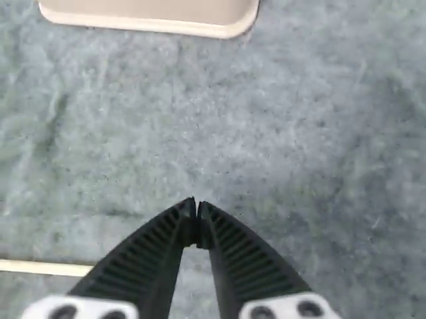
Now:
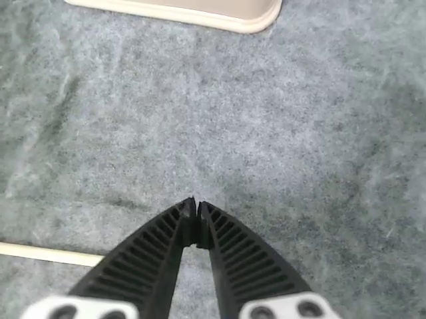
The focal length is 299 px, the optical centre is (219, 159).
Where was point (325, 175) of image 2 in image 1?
[311, 171]
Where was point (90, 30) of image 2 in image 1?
[75, 47]
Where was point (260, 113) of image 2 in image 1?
[245, 116]
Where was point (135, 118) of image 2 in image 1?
[124, 129]
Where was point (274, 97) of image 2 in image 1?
[257, 98]
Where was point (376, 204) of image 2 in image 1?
[361, 195]
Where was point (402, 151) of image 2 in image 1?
[384, 143]
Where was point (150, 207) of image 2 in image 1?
[144, 214]
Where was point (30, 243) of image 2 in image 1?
[32, 258]
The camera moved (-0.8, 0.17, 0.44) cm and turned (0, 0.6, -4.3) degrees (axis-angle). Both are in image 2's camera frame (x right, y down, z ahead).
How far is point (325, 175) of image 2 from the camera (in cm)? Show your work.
Same point in image 1: (311, 171)
Lens distortion: small
Corrected for the turn = (311, 171) rotated by (0, -0.6, 4.3) degrees = (306, 178)
Parallax in x = 306 - 325 = -19 px
Pixels from centre = 306 - 219 = 87 px
Depth = (focal length × move right - pixels from centre × move ahead) / parallax = (299 × (-0.8) - 87 × 0.44) / (-19) = (-239.2 - 38.28) / (-19) = -277.48 / (-19) = 14.6 cm
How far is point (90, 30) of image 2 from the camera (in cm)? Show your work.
Same point in image 1: (75, 47)
Lens distortion: small
Corrected for the turn = (75, 47) rotated by (0, -0.6, 4.3) degrees = (80, 36)
Parallax in x = 80 - 90 = -10 px
Pixels from centre = 80 - 219 = -139 px
Depth = (focal length × move right - pixels from centre × move ahead) / parallax = (299 × (-0.8) - (-139) × 0.44) / (-10) = (-239.2 - (-61.16)) / (-10) = -178.04 / (-10) = 17.8 cm
